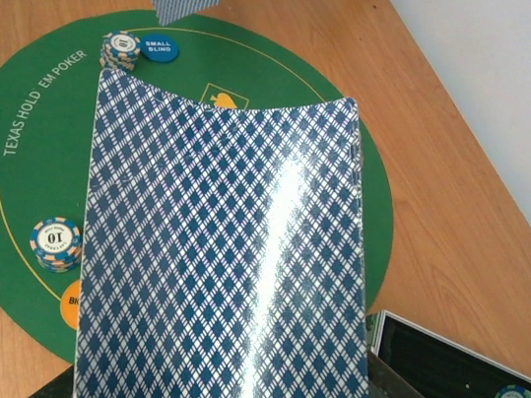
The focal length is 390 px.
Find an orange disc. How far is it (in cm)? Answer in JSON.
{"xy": [69, 304], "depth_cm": 33.1}
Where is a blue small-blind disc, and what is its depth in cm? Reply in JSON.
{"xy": [159, 46], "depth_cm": 48.8}
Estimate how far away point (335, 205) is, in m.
0.081
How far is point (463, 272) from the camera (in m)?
0.470
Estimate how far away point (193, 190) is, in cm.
8.0
